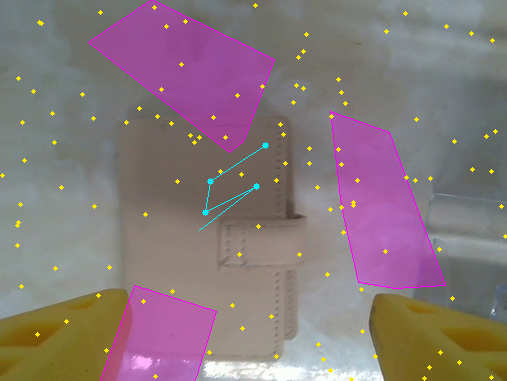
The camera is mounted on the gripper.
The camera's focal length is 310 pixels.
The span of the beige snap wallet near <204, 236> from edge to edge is 0.080m.
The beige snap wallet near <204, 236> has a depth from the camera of 0.131m.
